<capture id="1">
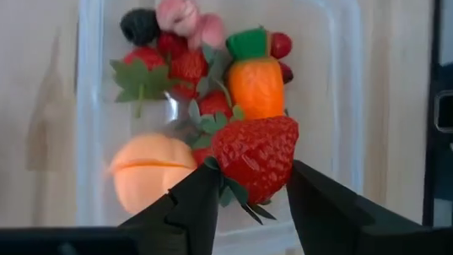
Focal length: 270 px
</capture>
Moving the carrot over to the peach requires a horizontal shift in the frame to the left.
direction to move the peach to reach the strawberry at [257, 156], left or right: right
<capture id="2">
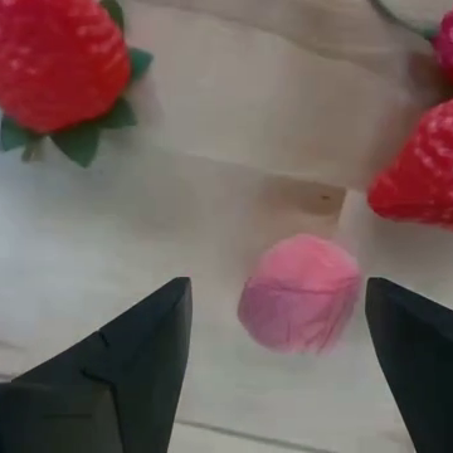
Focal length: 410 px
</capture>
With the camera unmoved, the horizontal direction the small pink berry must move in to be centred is left.
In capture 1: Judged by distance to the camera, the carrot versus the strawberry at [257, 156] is farther.
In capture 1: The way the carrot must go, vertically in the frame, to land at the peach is down.
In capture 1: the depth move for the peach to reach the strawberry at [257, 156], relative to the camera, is closer
